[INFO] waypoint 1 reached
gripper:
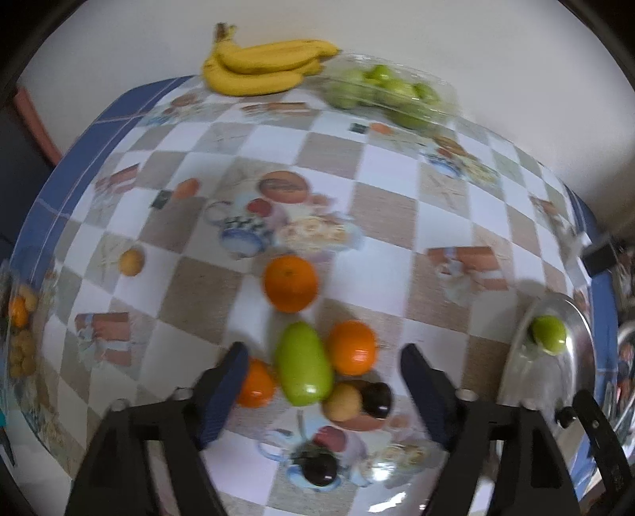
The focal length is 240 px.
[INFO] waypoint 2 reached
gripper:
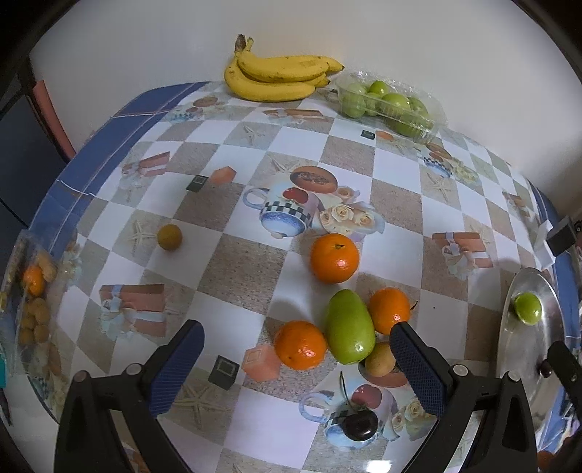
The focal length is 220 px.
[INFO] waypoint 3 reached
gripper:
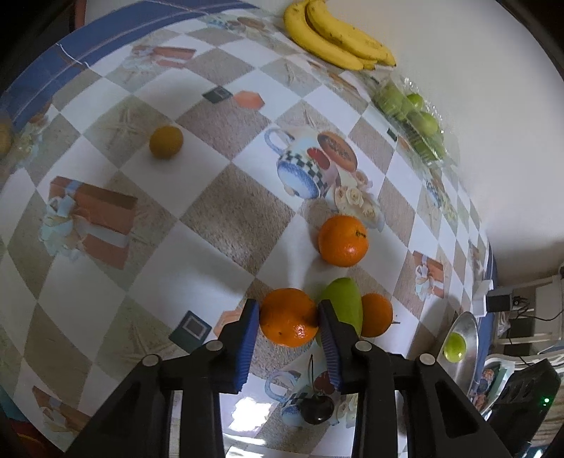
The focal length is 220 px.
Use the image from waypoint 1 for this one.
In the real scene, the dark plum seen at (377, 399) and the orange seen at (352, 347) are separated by 42 mm, point to point.
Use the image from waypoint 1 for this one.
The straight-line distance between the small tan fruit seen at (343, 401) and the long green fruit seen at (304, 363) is 39 mm.
